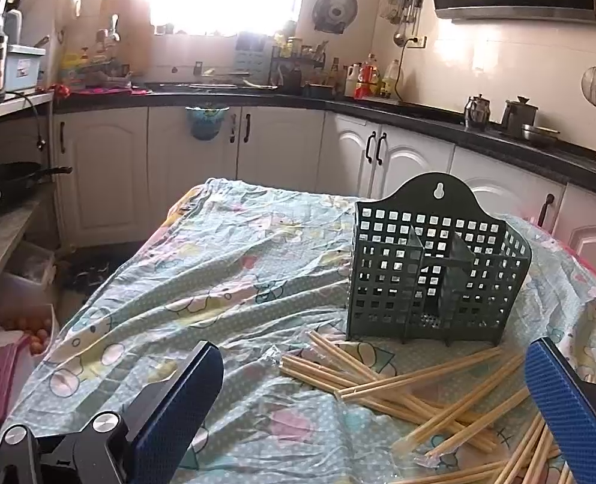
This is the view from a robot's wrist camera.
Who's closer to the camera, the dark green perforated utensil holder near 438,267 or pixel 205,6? Closer: the dark green perforated utensil holder near 438,267
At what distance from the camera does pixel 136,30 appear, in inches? It's roughly 63.2 in from the lens.
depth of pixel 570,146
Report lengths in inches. Close to 43.3 in.
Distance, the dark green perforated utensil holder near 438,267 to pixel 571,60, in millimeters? It's about 1350 mm.
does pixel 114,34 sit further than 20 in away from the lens yes
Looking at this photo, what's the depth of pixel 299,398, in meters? Estimated at 0.284 m.
